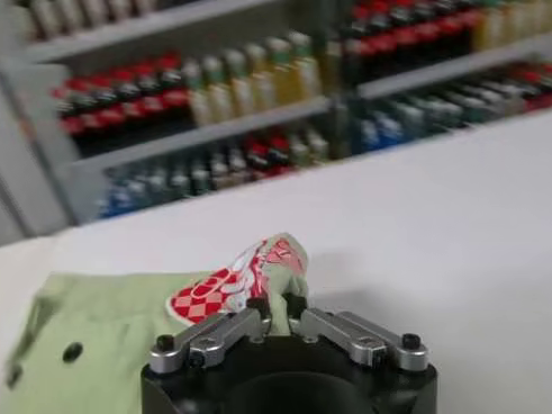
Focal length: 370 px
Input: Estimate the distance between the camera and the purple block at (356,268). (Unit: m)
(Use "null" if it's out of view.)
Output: null
Input: What is the distance between the camera and the surface at (24,63) (m)?
Output: Approx. 1.129 m.
Input: Is the surface at (448,105) nearer than 0.97 m to the camera or not? (Y/N)
Output: N.
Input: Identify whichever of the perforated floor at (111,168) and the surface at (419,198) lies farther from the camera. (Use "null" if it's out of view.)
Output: null
Input: Give the pixel coordinates of the shirt. (Use "null" if it's out of view.)
Output: (107,338)
